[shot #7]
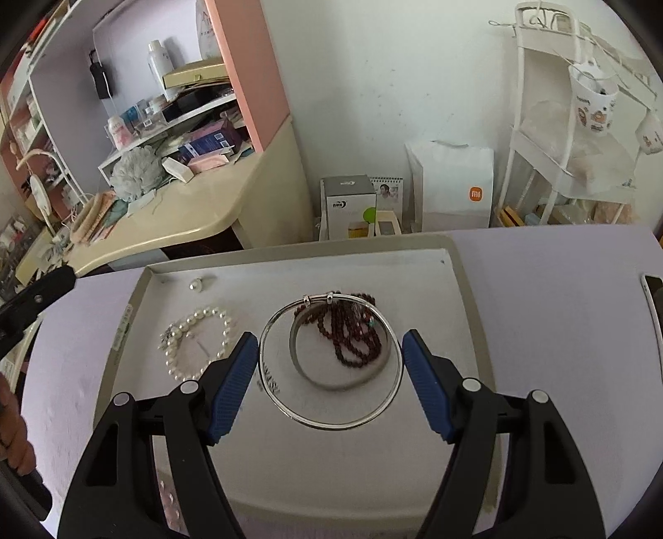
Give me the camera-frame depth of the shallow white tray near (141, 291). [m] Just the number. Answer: 0.213
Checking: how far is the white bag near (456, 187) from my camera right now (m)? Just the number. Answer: 0.596
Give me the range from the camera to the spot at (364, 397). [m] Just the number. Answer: 0.143
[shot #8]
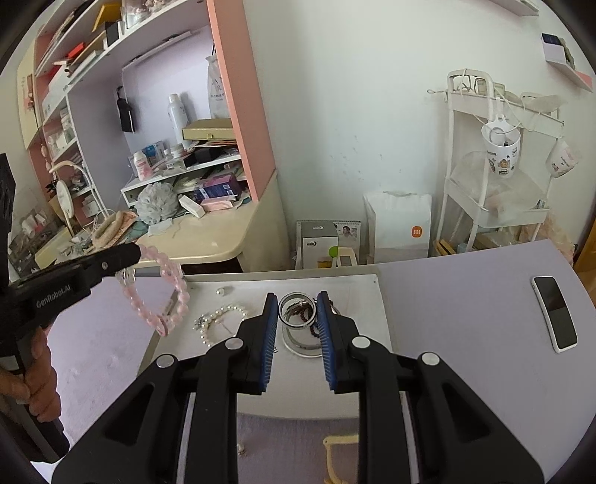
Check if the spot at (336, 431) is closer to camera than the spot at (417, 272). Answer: Yes
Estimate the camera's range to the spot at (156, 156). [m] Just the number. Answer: 0.671
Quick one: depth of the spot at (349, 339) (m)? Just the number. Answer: 0.079
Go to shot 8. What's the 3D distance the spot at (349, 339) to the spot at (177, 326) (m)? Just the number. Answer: 0.291
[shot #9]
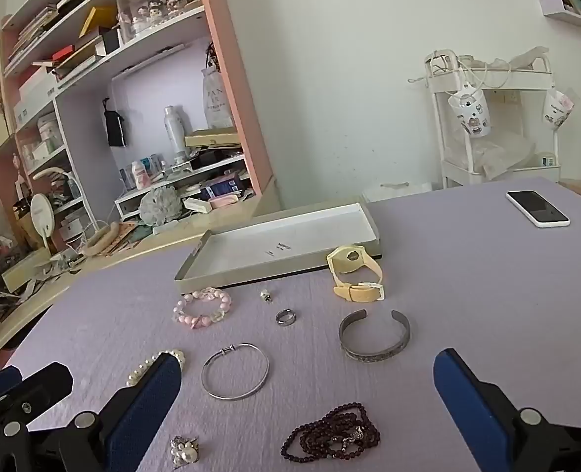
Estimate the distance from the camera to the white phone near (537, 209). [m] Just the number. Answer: 0.380
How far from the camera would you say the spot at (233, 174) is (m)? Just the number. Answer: 0.837
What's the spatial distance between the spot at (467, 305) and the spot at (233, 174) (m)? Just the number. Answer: 0.708
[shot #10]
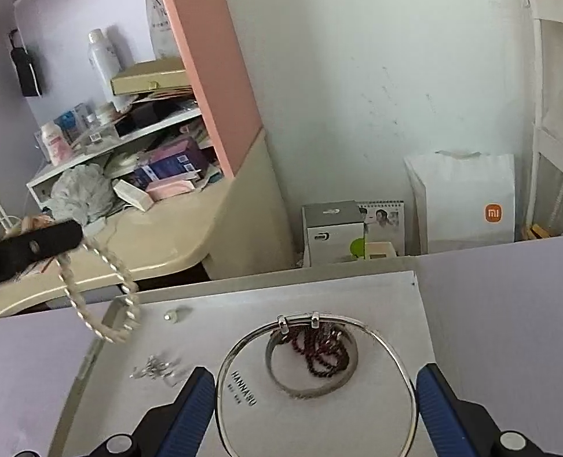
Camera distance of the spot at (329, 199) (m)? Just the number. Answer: 0.855
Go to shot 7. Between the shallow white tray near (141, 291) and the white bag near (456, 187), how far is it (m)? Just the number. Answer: 0.698
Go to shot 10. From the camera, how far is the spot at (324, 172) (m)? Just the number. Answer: 0.820
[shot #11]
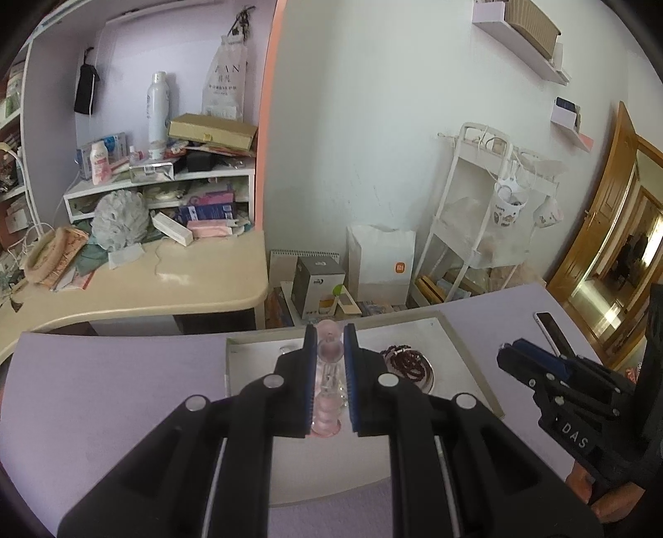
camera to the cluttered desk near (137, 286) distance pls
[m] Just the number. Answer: 0.333
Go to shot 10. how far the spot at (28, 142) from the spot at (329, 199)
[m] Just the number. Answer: 0.816
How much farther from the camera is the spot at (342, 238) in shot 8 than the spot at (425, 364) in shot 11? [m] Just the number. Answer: 0.586
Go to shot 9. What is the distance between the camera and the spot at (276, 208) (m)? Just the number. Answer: 0.997
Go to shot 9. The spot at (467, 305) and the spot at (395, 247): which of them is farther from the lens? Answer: spot at (395, 247)
